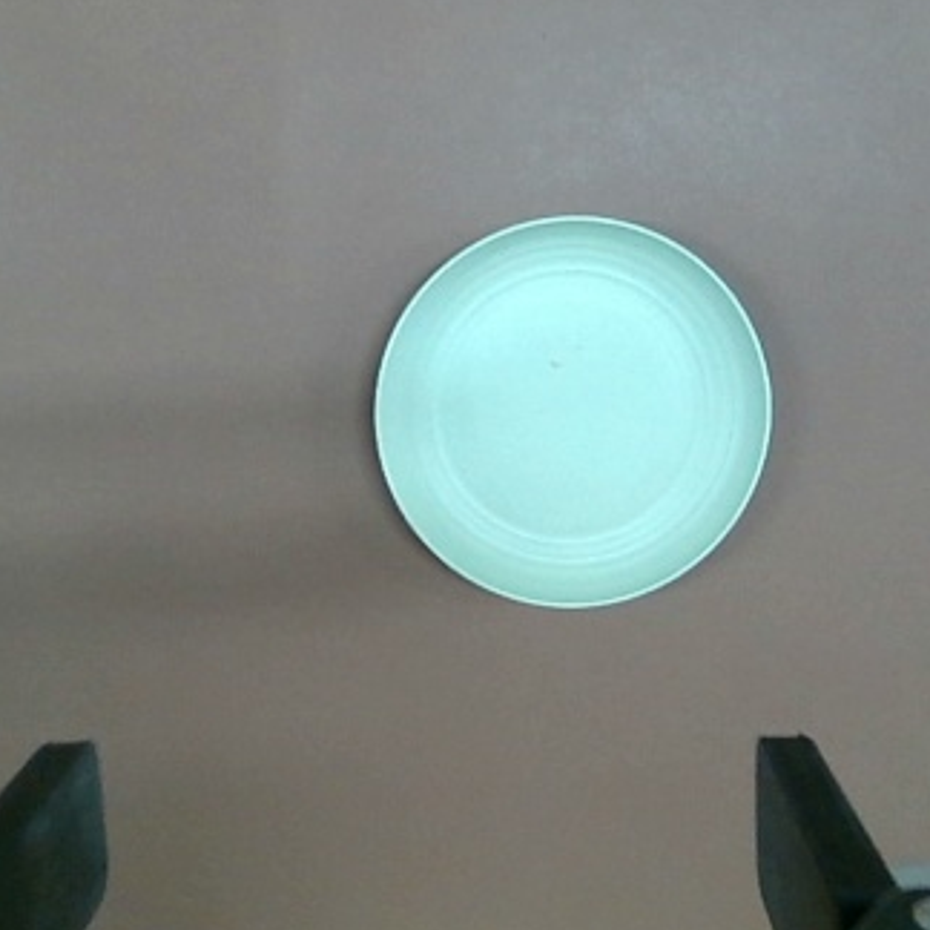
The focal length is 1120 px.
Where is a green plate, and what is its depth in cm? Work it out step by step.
Position in the image: (572, 411)
Endpoints: (374, 411), (770, 411)
Size in pixels = 770 − 374 = 396 px
Real size ≈ 22.5 cm
Depth = focal length × real size ÷ size in pixels = 1120 × 22.5 ÷ 396 = 63.6 cm
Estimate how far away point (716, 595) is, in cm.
66.4
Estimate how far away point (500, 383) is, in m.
0.642
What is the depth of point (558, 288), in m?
0.636
